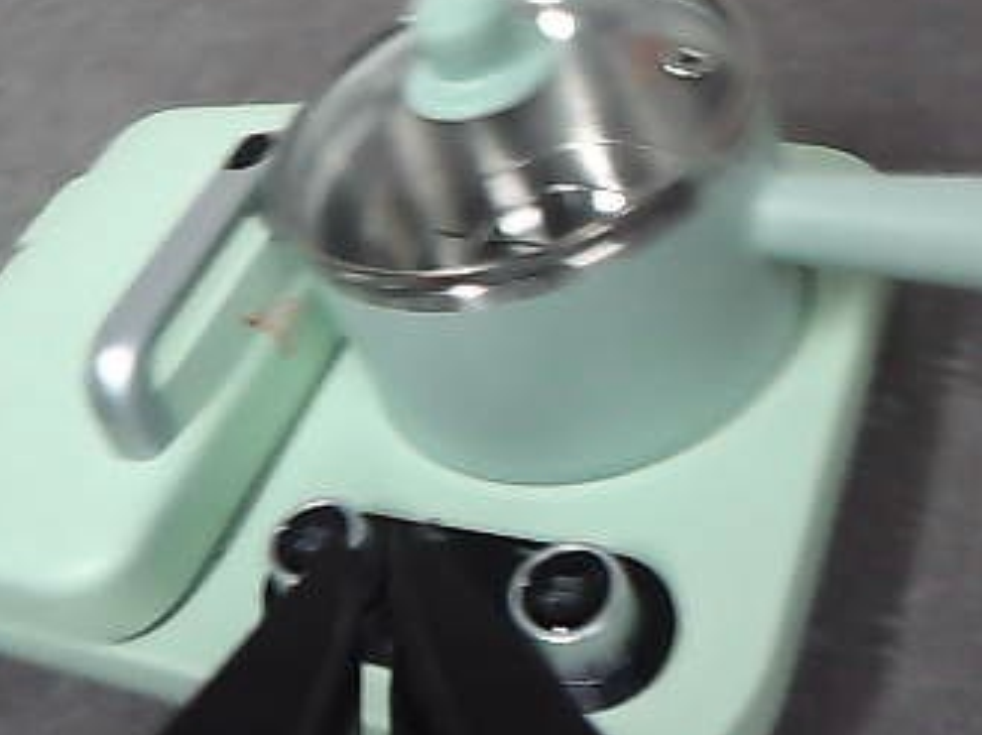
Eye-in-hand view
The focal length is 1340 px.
the lid horizontal side vs hand: Right
fingertip plane to the lid: 28.4 cm
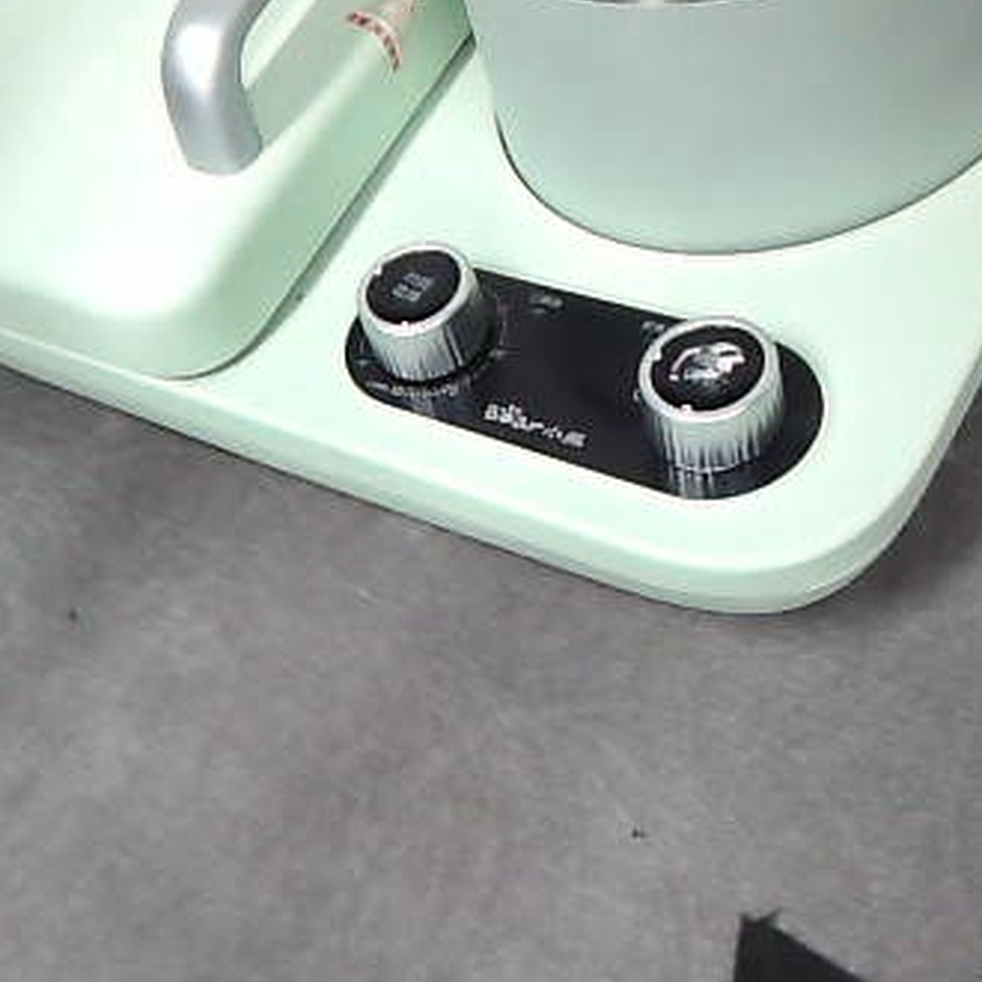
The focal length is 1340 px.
the pot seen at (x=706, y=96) horizontal side vs hand: Right
fingertip plane to the pot: 24.0 cm
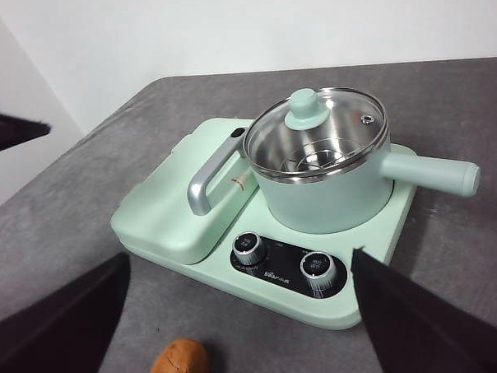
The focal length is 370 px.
the pot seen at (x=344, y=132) horizontal side vs hand: Right
fingertip plane to the lid seen at (x=317, y=134): 27.5 cm
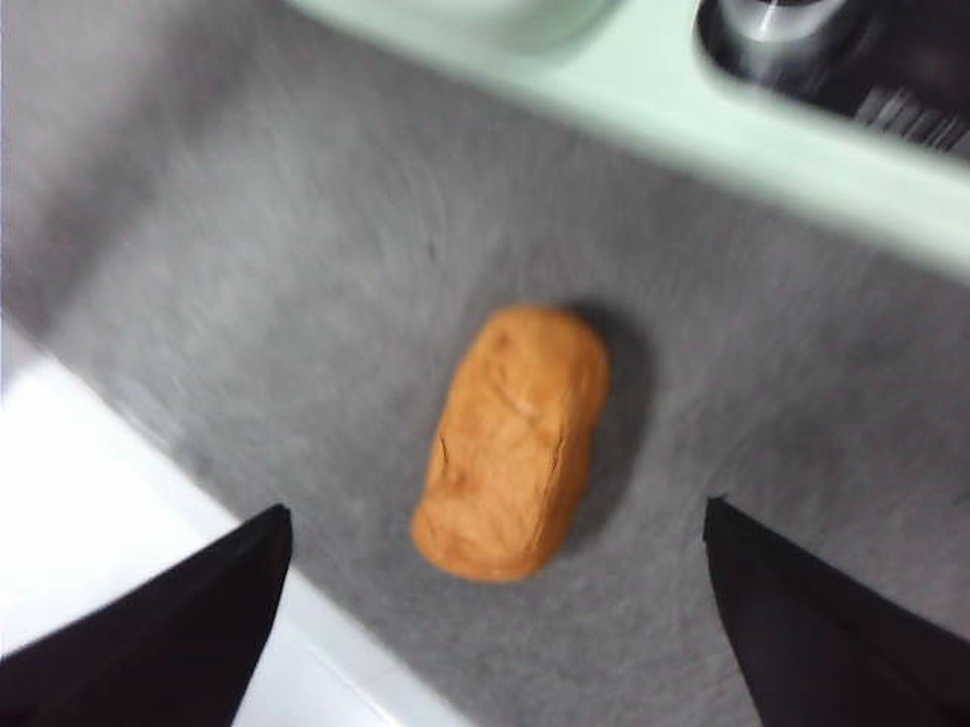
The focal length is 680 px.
fingertip plane to the potato: 7.9 cm
